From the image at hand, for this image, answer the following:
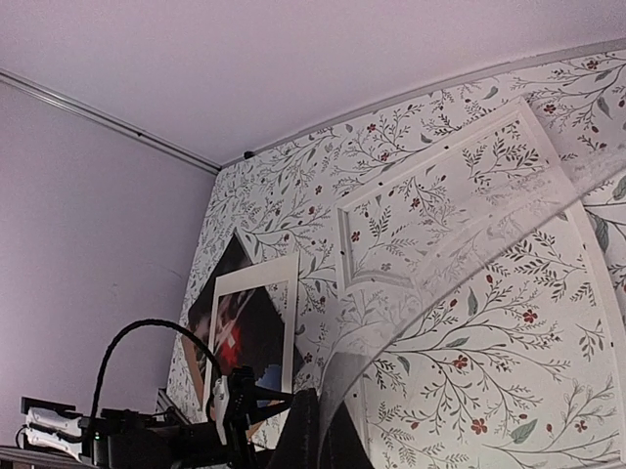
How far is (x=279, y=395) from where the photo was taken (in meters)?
0.407

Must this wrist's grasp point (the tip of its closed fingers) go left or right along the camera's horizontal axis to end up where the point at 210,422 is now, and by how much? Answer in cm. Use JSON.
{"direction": "left", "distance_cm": 12.4}

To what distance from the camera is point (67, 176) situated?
2.434 feet

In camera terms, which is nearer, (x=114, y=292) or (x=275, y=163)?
(x=275, y=163)

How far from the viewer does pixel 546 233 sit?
0.963ft

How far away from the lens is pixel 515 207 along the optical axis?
0.328 m

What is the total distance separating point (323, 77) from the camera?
53.5 centimetres

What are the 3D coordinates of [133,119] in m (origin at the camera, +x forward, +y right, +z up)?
(0.815, -0.515, 0.322)

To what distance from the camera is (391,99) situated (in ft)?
1.738

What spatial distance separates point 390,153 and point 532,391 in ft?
1.249

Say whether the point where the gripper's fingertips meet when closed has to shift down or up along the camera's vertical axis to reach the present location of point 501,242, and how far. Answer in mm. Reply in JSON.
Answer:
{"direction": "up", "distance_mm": 41}

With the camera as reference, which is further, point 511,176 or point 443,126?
point 443,126

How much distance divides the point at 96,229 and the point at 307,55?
0.730 m

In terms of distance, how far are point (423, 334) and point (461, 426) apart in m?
0.119

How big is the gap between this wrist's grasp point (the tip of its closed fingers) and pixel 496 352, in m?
0.286

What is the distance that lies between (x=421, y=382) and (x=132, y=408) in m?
0.900

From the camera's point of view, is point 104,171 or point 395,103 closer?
point 395,103

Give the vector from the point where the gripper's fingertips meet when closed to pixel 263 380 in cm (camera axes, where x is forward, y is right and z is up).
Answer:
(45.4, -9.2, -20.9)

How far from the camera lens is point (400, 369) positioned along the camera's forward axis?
1.226 feet

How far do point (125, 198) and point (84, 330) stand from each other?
15.72 inches

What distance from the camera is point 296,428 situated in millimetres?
70

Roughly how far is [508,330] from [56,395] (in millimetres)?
1061

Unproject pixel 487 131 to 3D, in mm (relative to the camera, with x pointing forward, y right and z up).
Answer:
(380, 224, 132)

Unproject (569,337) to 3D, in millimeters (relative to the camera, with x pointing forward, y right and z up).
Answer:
(245, 245, -101)

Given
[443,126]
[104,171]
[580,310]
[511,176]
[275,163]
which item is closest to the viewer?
[580,310]

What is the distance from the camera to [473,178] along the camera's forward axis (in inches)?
14.93

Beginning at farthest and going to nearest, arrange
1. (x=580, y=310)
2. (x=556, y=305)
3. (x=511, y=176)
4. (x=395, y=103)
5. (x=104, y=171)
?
(x=104, y=171), (x=395, y=103), (x=511, y=176), (x=556, y=305), (x=580, y=310)
